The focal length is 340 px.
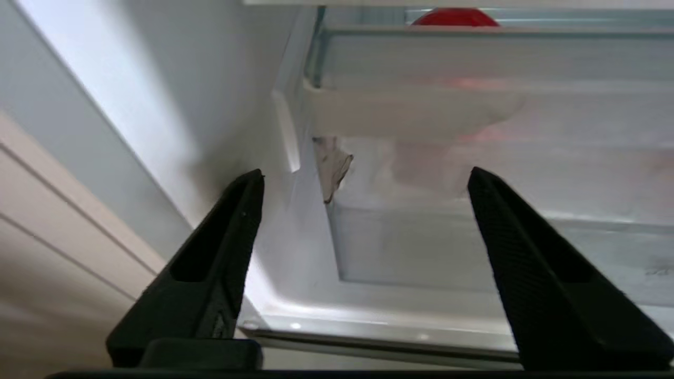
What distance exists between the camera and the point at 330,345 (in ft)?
0.782

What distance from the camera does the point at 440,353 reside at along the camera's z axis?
23.2cm

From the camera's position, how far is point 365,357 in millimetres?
232

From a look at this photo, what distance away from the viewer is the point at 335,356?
0.234 m

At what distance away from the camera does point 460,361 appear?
0.755 ft
